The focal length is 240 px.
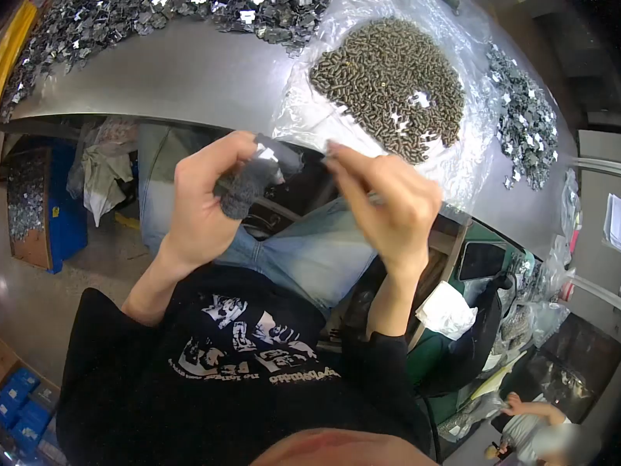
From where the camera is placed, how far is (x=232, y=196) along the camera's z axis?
16.2 centimetres

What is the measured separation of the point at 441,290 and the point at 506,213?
0.229m

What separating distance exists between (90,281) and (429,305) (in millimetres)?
1540

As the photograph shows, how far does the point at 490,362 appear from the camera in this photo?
1.451 ft

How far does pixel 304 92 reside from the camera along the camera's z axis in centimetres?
25.3

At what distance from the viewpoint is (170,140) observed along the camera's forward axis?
1.224ft

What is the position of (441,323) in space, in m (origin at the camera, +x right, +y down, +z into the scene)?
(0.253, 0.169, 0.383)

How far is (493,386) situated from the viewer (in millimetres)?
524

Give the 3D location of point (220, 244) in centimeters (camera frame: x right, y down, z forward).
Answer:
(-7.4, 0.9, 18.7)

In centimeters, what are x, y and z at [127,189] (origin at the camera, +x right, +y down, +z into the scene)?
(-58.9, -14.7, 59.6)

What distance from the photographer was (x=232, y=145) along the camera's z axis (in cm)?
15.4

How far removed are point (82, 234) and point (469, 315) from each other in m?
1.472

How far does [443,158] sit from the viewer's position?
1.018ft

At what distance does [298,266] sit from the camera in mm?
478

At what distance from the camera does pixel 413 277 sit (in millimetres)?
247
